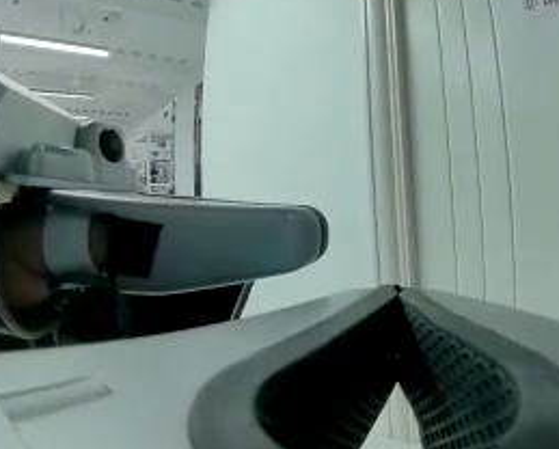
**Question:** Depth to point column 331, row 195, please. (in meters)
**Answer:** 1.046

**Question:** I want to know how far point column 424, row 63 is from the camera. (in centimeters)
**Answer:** 72.6

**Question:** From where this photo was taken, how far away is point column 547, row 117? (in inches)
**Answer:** 19.3

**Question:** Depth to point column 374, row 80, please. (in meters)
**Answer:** 0.816

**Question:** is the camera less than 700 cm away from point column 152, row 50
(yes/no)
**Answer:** yes

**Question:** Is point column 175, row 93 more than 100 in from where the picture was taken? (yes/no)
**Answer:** yes

